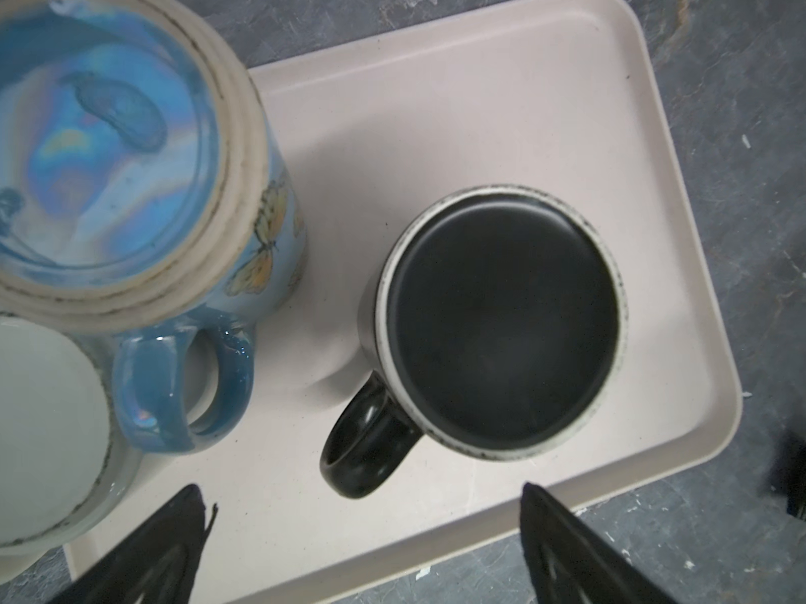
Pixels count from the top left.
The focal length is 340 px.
Were this image turned on its side counterclockwise, would the black mug located at <493, 309> be shown above or below the blue butterfly mug located at <101, 172>?
Answer: above
After rotating the photo 90 degrees clockwise, is the white mug located at <13, 462> higher or lower than the black mug located at <493, 309>?
Answer: higher
A caption banner slides in from one edge of the photo. From which edge, top or bottom, must it come to cover the black mug located at <493, 309> before the blue butterfly mug located at <101, 172>?
Answer: bottom
Assuming x increases rightward, does the blue butterfly mug located at <101, 172> have a larger x-coordinate than the image's centre pixel?
Answer: no
